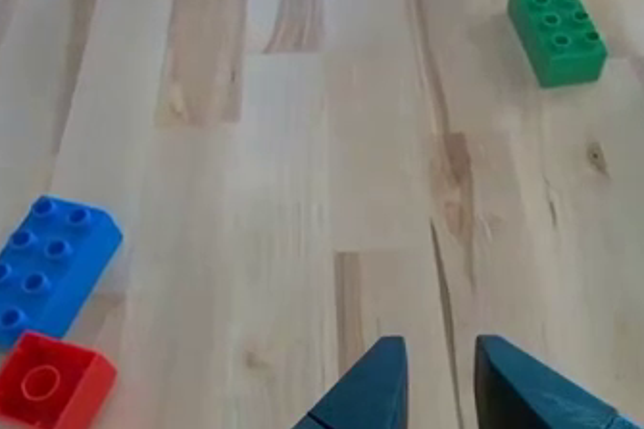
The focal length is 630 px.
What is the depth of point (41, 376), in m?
0.222
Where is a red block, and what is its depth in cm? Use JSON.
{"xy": [49, 389], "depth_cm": 22.2}
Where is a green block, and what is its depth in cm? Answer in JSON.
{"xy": [558, 25], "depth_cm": 31.8}
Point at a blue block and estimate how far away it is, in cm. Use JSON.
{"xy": [37, 268], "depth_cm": 24.3}
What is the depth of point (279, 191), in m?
0.289
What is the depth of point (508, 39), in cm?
34.4
